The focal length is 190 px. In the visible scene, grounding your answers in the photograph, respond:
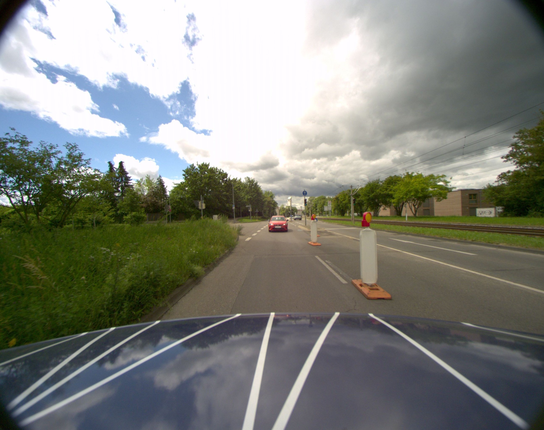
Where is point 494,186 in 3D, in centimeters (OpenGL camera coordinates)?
(3088, 426, -2662)

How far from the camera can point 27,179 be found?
5047 millimetres

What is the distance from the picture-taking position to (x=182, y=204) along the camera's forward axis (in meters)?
36.6

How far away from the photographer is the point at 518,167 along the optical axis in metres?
26.4

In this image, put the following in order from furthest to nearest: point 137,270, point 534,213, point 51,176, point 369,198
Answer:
point 369,198 > point 534,213 > point 51,176 > point 137,270

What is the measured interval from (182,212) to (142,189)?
55.3ft

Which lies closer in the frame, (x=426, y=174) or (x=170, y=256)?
(x=170, y=256)

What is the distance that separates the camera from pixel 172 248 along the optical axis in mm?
5559

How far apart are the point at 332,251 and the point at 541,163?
3172 cm

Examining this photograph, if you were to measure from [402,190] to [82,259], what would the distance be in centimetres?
3773

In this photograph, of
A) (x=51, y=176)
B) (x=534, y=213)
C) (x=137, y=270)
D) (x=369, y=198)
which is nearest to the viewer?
(x=137, y=270)

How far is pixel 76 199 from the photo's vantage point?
252 inches

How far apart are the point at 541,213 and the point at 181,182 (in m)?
54.8

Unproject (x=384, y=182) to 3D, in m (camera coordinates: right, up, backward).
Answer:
(21.59, 6.65, -36.96)

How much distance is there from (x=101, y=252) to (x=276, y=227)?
1422cm

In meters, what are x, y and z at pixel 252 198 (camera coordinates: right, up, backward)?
(-5.36, 4.86, -48.78)

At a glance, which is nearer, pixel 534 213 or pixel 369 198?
pixel 534 213

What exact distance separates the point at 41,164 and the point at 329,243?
10.9 m

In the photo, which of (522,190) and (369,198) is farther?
(369,198)

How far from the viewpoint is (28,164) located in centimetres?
496

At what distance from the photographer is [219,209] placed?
156 ft

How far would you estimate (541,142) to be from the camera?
22.1 meters

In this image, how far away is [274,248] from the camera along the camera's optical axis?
30.0 feet
